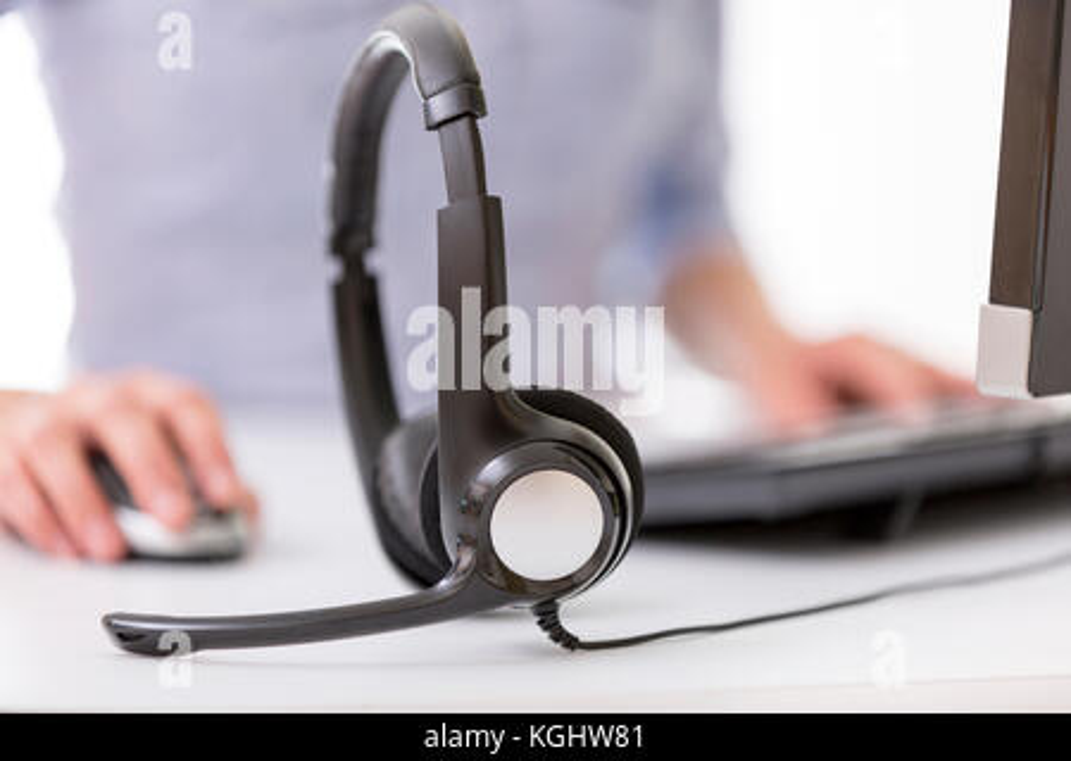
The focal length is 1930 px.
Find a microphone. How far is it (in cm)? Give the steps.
Location: (312, 621)
Endpoints: (117, 640), (503, 593)
Span in the image = √((503 - 117)² + (640 - 593)²) = 389 px
Actual span ≈ 12.0 cm
Depth = focal length · actual span / span in the image = 1930 · 12.0 / 389 = 59.5 cm
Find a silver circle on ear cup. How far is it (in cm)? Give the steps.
Location: (546, 524)
Endpoints: (498, 557), (596, 493)
Span in the image = √((596 - 498)² + (557 - 493)²) = 117 px
Actual span ≈ 3.6 cm
Depth = focal length · actual span / span in the image = 1930 · 3.6 / 117 = 59.4 cm
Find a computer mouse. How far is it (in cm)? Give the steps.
Location: (167, 541)
Endpoints: (91, 464), (243, 552)
Span in the image = √((243 - 91)² + (552 - 464)²) = 176 px
Actual span ≈ 6.6 cm
Depth = focal length · actual span / span in the image = 1930 · 6.6 / 176 = 72.4 cm
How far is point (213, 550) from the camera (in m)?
0.728
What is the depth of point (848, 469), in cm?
72.5
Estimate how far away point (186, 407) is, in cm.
77.4
